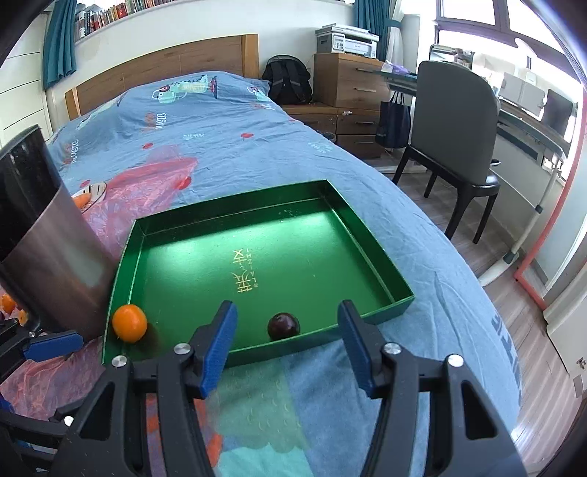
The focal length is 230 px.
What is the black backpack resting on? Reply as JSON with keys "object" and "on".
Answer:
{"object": "black backpack", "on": "wooden cabinet"}
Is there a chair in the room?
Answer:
Yes, there is a chair near the desk.
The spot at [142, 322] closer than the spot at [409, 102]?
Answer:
Yes
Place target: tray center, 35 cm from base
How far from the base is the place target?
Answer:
35 cm
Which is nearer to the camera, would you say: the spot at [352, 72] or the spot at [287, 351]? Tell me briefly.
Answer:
The spot at [287, 351], by the look of it.
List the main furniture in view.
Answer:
Bed, chair, desk, wooden drawers
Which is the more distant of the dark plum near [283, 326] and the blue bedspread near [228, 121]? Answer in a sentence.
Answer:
The blue bedspread, it's more distant.
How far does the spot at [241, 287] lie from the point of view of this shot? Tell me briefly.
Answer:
Estimated at 0.234 m.
